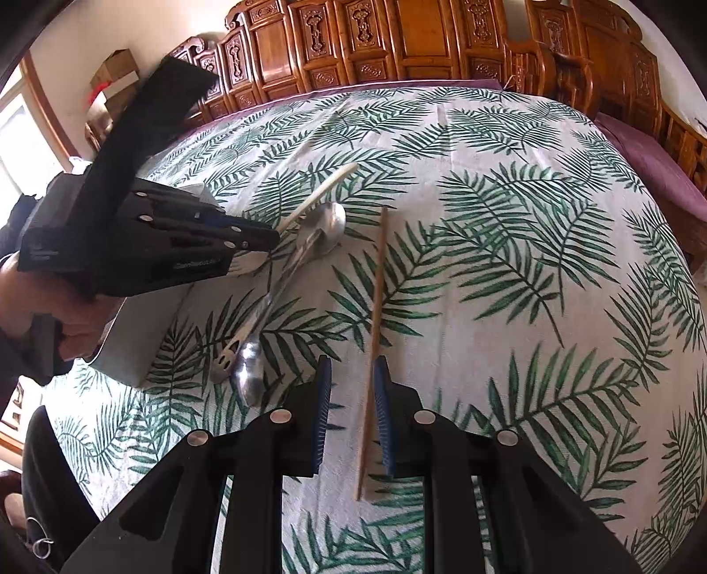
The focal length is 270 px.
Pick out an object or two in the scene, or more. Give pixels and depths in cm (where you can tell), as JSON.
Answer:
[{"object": "tablecloth", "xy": [508, 265], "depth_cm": 16.6}, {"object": "wooden chopstick", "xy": [374, 349]}]

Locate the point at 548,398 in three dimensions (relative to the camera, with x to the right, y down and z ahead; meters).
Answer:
(0.109, 0.056, 0.115)

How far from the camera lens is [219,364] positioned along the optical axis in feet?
0.567

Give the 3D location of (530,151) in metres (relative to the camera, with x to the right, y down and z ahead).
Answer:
(0.212, -0.174, 0.237)

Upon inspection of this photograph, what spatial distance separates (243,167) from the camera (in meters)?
0.348

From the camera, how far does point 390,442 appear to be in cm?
7.2

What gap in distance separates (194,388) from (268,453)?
0.464 feet

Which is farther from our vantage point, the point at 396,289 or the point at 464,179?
the point at 464,179

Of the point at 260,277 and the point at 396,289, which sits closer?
the point at 396,289

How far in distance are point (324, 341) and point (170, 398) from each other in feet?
0.436

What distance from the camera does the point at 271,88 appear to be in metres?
1.023

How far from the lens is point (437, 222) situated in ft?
0.658

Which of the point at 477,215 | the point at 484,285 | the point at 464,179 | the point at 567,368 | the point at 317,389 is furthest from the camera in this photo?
the point at 464,179

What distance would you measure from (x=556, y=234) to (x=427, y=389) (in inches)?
6.42

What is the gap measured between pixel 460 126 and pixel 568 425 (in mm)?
355

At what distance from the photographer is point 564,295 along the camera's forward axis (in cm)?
14.3

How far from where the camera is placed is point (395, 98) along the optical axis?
0.395 meters

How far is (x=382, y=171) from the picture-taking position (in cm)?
25.6
